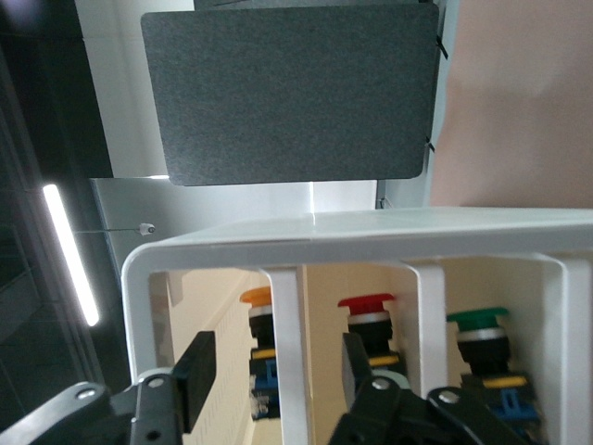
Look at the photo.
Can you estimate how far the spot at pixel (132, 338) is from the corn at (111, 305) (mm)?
No corn in view, so I can't say.

Locate a button with one point.
(260, 346)

For this photo, is the spot at pixel (479, 424) or the spot at pixel (456, 353) closer to the camera?
the spot at pixel (479, 424)

